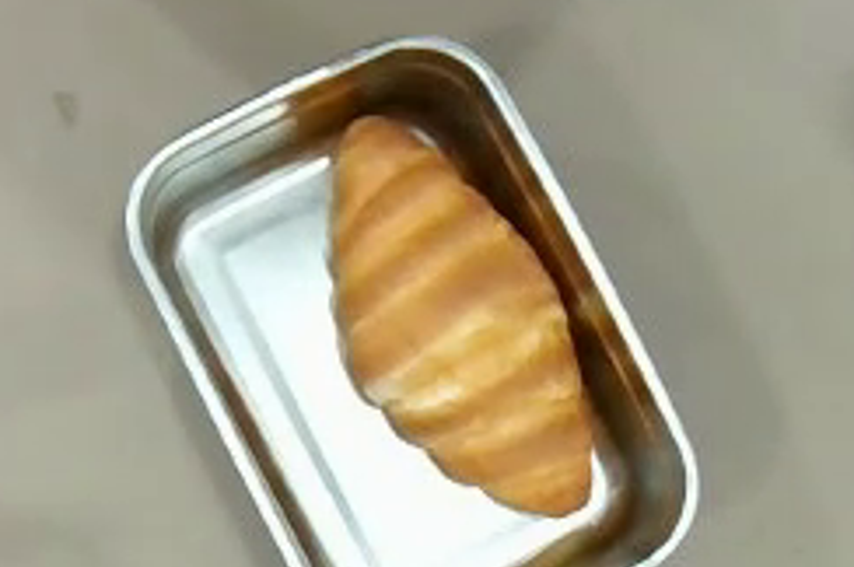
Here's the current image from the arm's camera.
Operator: longest dimension the bread
Robot: 12.2 cm
Operator: To pick up the bread, how wide is it across?
Robot: 7.0 cm
Operator: Camera distance of the bread?
Robot: 39.1 cm
